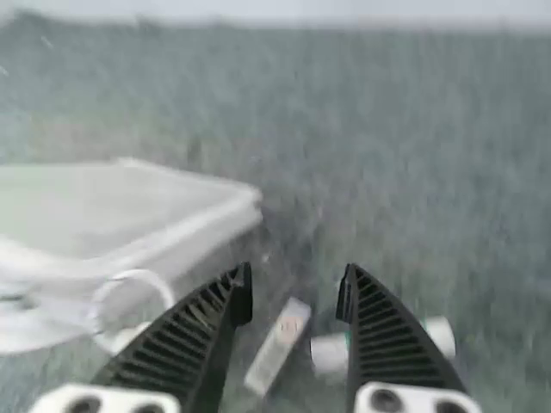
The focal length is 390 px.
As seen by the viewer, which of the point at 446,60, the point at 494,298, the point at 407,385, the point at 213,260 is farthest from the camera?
the point at 446,60

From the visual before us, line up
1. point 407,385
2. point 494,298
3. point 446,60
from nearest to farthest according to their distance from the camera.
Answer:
1. point 407,385
2. point 494,298
3. point 446,60

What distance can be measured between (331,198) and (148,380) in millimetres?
249

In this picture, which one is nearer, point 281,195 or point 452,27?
point 281,195

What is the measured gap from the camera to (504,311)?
0.781 feet

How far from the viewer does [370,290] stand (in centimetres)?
11.7

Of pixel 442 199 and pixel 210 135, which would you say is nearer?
pixel 442 199

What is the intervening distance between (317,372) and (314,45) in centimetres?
35.3

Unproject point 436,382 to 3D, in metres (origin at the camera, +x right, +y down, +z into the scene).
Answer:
(0.032, 0.036, 0.080)

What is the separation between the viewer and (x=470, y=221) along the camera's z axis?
286mm

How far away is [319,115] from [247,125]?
7.3cm

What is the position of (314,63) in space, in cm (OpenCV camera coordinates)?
(3.4, -15.8, 42.9)

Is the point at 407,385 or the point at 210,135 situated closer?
the point at 407,385

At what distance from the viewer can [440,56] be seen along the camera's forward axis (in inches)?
15.66

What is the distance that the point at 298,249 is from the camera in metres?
0.296

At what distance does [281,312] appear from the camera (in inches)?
10.65

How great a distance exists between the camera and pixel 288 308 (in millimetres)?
254

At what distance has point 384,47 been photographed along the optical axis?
420 millimetres

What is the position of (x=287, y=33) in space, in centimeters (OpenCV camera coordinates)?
(0.5, -20.6, 46.1)

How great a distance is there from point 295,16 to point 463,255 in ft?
1.108

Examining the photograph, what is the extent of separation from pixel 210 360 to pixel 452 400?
5.2 centimetres

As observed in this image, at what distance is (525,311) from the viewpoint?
0.235 meters

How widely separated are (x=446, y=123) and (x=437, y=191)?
79 millimetres
